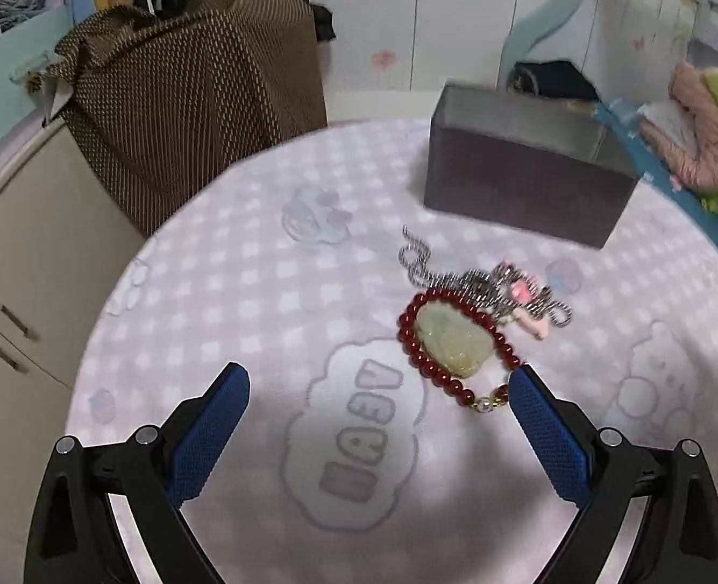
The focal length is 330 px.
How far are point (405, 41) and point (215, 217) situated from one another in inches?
47.08

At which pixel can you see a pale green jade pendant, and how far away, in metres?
[451, 339], 0.159 metres

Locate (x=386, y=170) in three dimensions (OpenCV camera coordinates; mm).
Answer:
(22, -98, 256)

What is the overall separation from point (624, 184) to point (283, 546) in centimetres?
26.7

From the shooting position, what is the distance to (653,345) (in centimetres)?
14.5

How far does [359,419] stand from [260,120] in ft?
1.80

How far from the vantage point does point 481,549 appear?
101 millimetres

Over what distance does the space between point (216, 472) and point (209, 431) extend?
6.8 cm

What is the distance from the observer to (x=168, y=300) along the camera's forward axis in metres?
0.19

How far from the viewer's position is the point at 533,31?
0.86 m

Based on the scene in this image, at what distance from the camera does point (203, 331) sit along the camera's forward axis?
0.575 ft

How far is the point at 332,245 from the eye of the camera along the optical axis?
20.9 cm

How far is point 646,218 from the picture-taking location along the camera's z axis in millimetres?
214

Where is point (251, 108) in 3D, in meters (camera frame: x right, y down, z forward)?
(-0.195, -0.318, 0.497)

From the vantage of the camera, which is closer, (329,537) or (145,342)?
(329,537)

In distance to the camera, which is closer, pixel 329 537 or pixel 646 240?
pixel 329 537

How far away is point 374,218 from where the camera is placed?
22.3 cm

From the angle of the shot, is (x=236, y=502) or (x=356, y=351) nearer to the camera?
(x=236, y=502)
